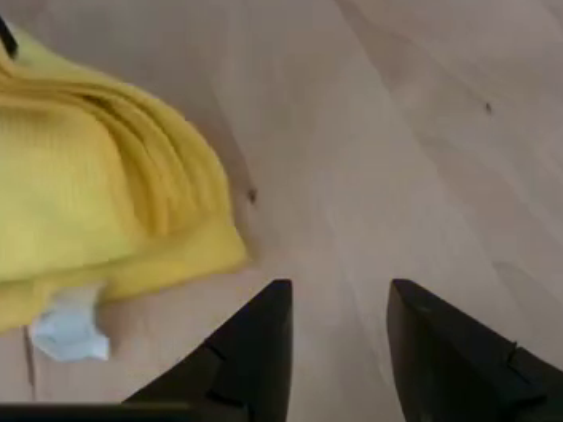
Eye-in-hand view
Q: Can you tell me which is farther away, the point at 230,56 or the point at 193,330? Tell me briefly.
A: Probably the point at 230,56.
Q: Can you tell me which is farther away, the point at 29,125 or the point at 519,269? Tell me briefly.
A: Probably the point at 29,125.
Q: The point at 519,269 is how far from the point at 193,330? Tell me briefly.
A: Approximately 0.089 m.
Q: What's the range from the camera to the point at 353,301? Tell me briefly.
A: Around 0.137 m.
